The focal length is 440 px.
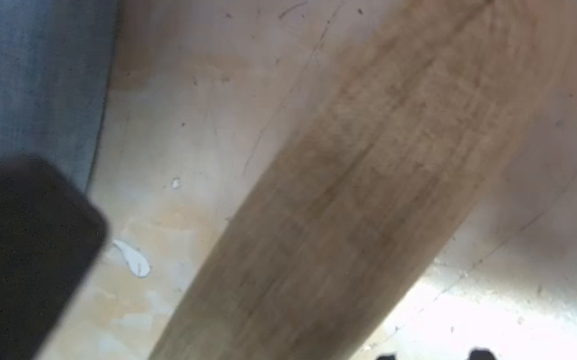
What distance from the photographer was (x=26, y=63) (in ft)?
0.522

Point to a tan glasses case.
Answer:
(340,228)

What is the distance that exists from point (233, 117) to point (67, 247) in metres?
0.091

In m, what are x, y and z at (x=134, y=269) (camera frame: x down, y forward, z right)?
(0.030, 0.191, -0.052)

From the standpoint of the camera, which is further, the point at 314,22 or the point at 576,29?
the point at 314,22

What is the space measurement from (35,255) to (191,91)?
100mm

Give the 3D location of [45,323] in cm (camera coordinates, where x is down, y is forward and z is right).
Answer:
(1.9, 7.9, -3.2)

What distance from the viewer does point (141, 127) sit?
0.592 ft

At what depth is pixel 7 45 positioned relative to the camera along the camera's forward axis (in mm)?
159

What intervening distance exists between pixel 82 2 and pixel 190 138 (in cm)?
4.9

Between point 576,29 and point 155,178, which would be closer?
point 576,29

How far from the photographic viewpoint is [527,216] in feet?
0.408

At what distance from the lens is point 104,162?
19.0 cm

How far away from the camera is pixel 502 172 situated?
126 millimetres

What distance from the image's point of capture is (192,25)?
16.5cm

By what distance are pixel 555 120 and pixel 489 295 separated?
0.185ft

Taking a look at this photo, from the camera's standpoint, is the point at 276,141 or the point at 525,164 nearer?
the point at 525,164

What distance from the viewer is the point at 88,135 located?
179 millimetres
